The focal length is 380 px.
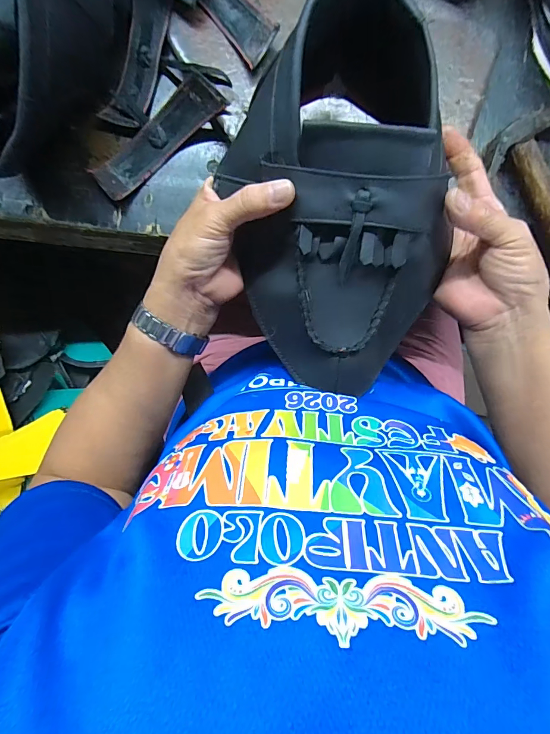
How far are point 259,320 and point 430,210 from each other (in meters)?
0.145

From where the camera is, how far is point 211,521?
0.188 m

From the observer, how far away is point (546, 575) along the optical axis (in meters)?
0.164

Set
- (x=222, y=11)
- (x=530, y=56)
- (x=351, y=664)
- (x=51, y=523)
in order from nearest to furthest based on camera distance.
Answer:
(x=351, y=664), (x=51, y=523), (x=222, y=11), (x=530, y=56)

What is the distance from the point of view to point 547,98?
348mm

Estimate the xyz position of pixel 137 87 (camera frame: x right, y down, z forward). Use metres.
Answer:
(-0.120, -0.245, 0.332)

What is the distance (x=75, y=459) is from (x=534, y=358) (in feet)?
1.211

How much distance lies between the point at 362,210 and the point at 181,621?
0.241 m

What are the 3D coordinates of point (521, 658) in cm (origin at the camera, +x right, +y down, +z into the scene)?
(8.9, 10.5, 13.7)

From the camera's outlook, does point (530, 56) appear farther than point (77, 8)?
Yes

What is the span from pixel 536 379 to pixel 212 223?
264 millimetres

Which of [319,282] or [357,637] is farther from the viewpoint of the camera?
[319,282]

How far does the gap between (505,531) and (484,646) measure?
0.058 m

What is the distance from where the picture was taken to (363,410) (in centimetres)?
25.7

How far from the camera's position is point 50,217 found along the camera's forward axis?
1.112ft

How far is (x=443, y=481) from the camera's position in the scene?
205 mm

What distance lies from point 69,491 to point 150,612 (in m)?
0.148

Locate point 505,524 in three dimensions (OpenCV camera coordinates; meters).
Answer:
(0.113, 0.077, 0.186)

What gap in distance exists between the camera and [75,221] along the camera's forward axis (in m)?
0.339

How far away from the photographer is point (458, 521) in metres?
0.186

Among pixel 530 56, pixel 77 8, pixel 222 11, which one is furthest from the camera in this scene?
pixel 530 56

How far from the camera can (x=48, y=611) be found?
16.6 centimetres

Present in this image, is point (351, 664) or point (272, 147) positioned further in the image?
point (272, 147)
